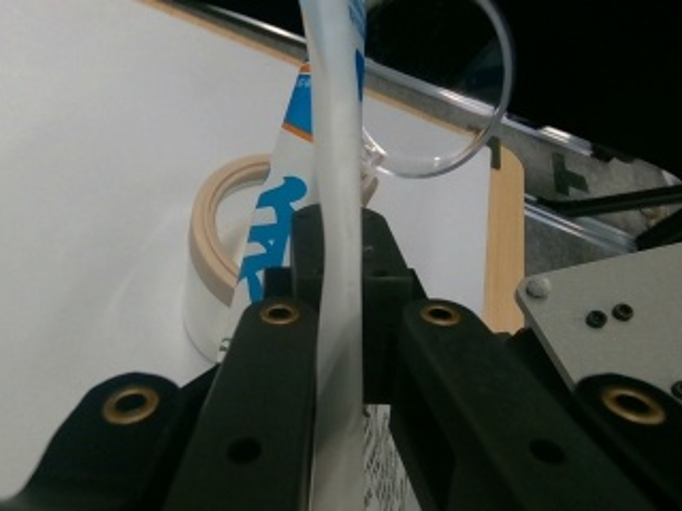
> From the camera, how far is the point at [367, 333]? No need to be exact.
approximately 88 mm
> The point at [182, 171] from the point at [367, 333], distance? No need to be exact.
approximately 258 mm
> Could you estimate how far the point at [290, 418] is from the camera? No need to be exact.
approximately 56 mm
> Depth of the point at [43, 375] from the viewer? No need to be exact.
approximately 217 mm
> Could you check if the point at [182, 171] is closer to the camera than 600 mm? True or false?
true
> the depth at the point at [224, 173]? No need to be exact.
approximately 201 mm
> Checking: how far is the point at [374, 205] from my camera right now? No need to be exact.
approximately 349 mm
